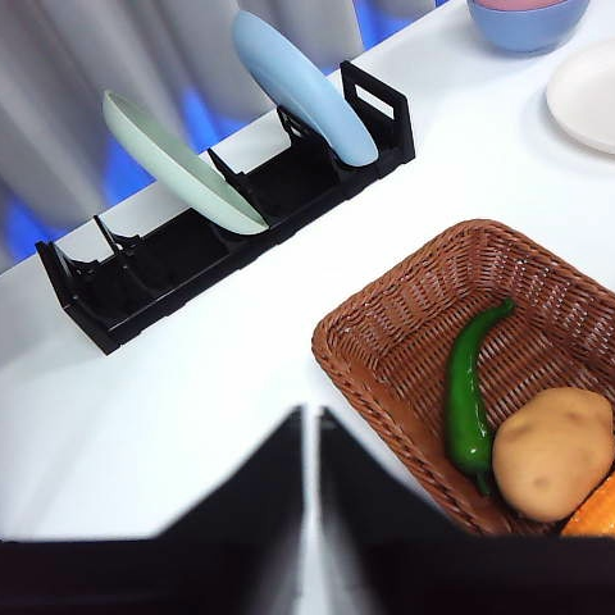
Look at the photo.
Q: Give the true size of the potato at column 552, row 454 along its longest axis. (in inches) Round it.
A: 4
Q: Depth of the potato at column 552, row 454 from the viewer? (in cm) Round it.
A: 35
